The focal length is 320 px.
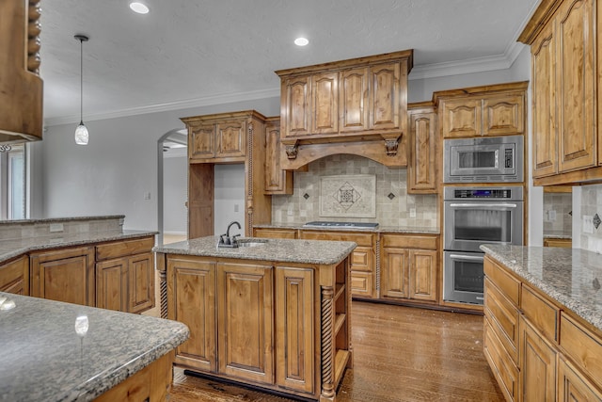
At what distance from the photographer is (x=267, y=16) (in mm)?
2844

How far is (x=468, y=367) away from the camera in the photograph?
233 centimetres

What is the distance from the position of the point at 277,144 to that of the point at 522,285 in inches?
136

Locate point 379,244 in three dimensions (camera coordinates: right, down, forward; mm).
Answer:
(916, 505, 3697)

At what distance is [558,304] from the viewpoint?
1.23 m

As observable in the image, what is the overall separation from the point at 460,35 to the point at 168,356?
3.64 metres

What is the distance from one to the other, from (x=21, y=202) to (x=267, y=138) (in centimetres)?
556

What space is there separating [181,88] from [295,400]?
4.38 meters

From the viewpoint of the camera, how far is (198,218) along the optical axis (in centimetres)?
489

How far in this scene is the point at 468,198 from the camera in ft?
11.1

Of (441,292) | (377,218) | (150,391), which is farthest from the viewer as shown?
(377,218)

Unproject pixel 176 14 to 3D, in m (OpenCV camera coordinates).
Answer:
(-1.11, -1.65, 2.81)

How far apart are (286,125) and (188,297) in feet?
8.23

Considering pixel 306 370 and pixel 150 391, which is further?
pixel 306 370

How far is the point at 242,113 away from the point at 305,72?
1.01m

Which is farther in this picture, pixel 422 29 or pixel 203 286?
pixel 422 29

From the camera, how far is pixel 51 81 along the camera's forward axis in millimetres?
4363

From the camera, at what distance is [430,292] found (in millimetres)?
3549

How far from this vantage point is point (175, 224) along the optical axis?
10.0 meters

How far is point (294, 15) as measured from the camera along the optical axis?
2824 mm

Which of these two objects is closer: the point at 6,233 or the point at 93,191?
the point at 6,233

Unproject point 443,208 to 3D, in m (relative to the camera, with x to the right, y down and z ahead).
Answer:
(1.57, 0.08, 3.48)

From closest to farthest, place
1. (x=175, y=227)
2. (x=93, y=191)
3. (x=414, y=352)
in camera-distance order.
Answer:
(x=414, y=352) → (x=93, y=191) → (x=175, y=227)
